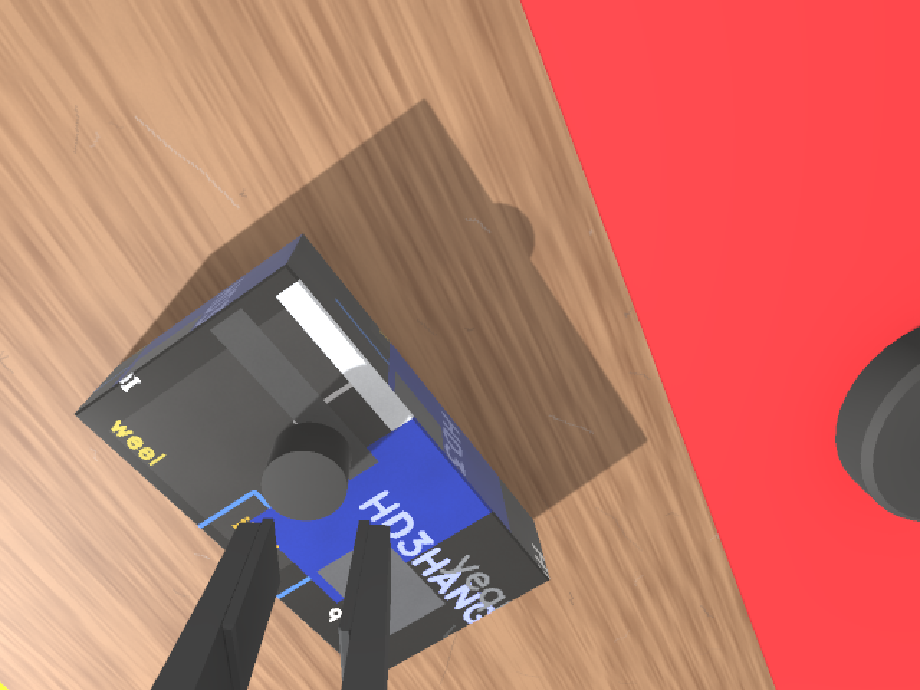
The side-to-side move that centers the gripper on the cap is 0.018 metres left.
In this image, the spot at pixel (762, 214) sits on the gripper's right.
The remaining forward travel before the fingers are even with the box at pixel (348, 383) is 0.082 metres.
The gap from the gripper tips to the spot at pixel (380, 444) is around 0.087 metres.
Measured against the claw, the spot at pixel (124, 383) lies left.
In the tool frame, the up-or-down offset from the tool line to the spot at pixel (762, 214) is 0.037 metres up.
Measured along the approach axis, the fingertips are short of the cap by 0.063 metres.
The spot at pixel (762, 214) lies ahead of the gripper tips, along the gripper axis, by 0.129 metres.
